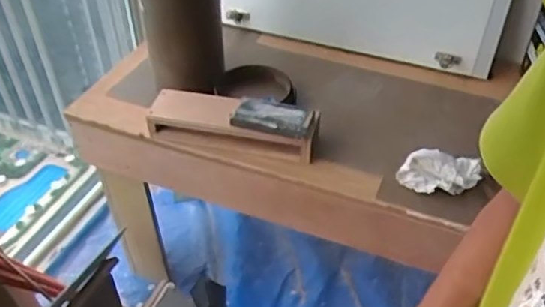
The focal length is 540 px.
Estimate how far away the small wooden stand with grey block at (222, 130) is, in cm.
111.8
